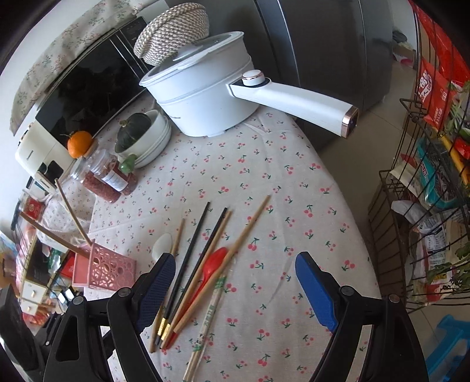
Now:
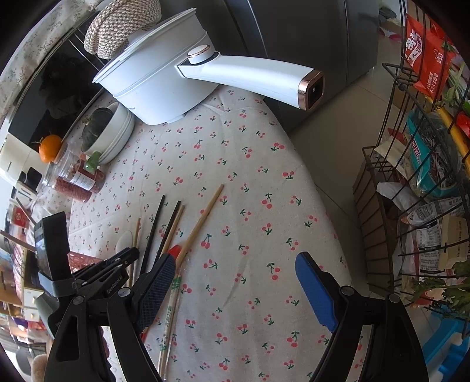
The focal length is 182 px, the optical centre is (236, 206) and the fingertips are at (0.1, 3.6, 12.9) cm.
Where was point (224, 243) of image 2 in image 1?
[271, 245]
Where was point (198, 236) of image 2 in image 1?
[245, 240]
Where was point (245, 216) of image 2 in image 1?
[289, 223]
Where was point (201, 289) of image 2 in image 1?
[246, 288]
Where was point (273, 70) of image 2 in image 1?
[323, 104]
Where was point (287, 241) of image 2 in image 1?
[326, 244]
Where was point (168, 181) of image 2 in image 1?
[212, 189]
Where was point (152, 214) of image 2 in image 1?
[194, 218]
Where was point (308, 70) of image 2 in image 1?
[349, 106]
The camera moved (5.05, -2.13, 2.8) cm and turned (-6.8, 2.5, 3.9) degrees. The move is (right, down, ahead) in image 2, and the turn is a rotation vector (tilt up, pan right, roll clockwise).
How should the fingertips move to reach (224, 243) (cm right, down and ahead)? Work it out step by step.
In image 1: (271, 245)
Lens distortion: small
With the camera's turn undone = (271, 245) rotated by (6.8, -2.5, -3.9) degrees = (264, 221)
Parallax in x = 264 - 224 = 40 px
Pixels from centre = 264 - 236 = 28 px
Depth = (focal length · move right - pixels from centre · move ahead) / parallax = (182 · 5.05 - 28 · 2.8) / 40 = (919.1 - 78.4) / 40 = 840.7 / 40 = 21.0 cm
Right of the camera = (x - centre x) · depth / focal length = (224 - 236) · 21.0 / 182 = -1.4 cm
Down from the camera = (y - centre y) · depth / focal length = (243 - 206) · 21.0 / 182 = 4.3 cm
From the fingertips = (right, down, depth) - fingertips = (-1.4, 4.3, 21.0) - (0.1, 3.6, 12.9) = (-1.5, 0.7, 8.1) cm
Would the fingertips close on that exact spot? no
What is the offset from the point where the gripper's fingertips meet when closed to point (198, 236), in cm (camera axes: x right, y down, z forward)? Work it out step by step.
In image 1: (245, 240)
Lens distortion: small
With the camera's turn undone = (245, 240) rotated by (6.8, -2.5, -3.9) degrees = (239, 218)
Parallax in x = 239 - 198 = 41 px
Pixels from centre = 239 - 236 = 3 px
Depth = (focal length · move right - pixels from centre · move ahead) / parallax = (182 · 5.05 - 3 · 2.8) / 41 = (919.1 - 8.4) / 41 = 910.7 / 41 = 22.2 cm
Right of the camera ≈ -4.7 cm
Down from the camera ≈ 3.8 cm
From the fingertips = (right, down, depth) - fingertips = (-4.7, 3.8, 22.2) - (0.1, 3.6, 12.9) = (-4.8, 0.2, 9.3) cm
Would the fingertips close on that exact spot? no
